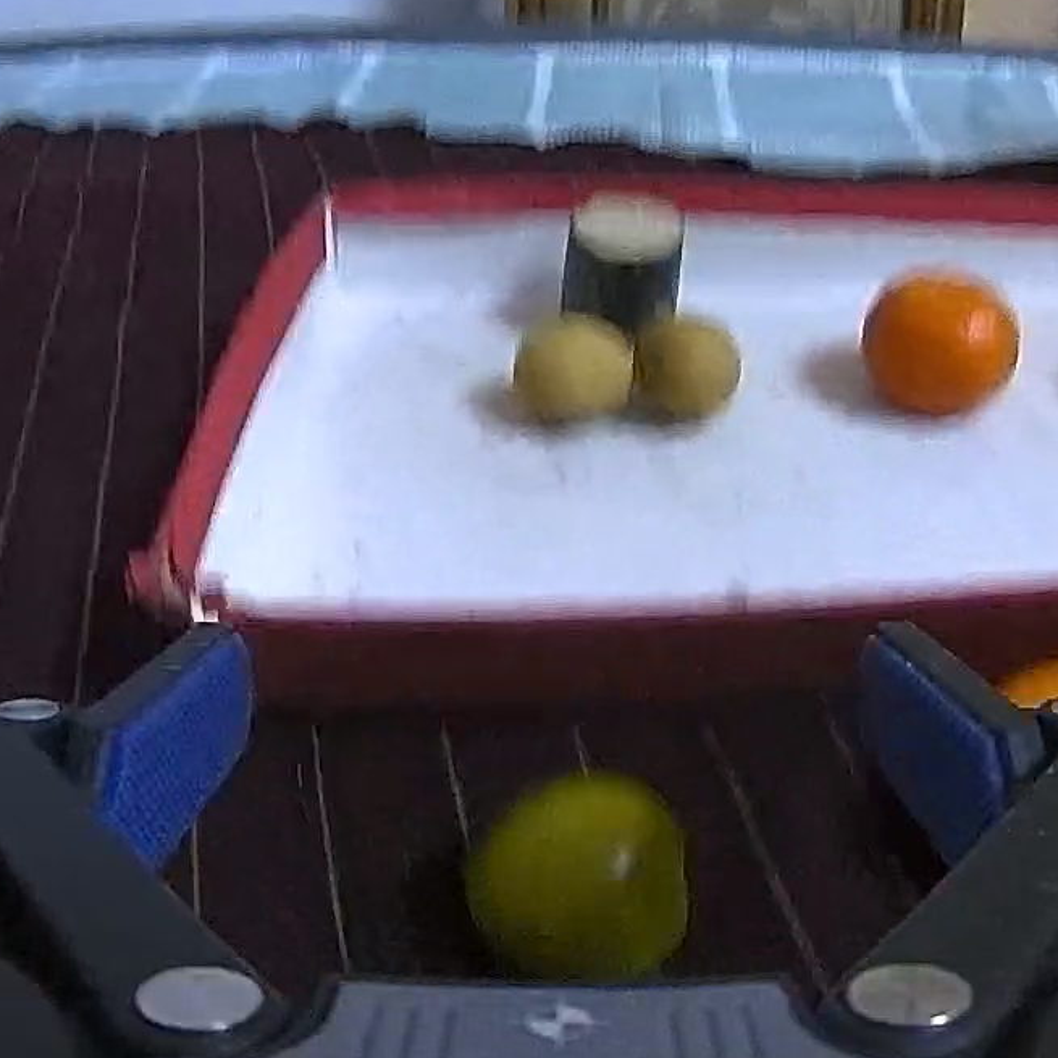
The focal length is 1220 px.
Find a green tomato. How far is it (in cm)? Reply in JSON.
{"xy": [582, 871], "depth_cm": 16.6}
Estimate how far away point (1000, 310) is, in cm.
31.2
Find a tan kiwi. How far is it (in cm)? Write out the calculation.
Pixel: (572, 367)
Endpoints: (513, 380), (633, 356)
Span in pixels = sqrt((633 - 513)**2 + (380 - 356)**2) = 122 px
Actual span ~ 3.1 cm
Distance from the camera = focal length * actual span / span in pixels = 1220 * 3.1 / 122 = 31.0 cm
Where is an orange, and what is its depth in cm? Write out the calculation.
Pixel: (940, 338)
Endpoints: (940, 272), (940, 415)
Span in pixels = 415 - 272 = 143 px
Actual span ~ 3.9 cm
Distance from the camera = focal length * actual span / span in pixels = 1220 * 3.9 / 143 = 33.3 cm
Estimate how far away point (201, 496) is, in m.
0.236
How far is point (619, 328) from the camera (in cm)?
34.3
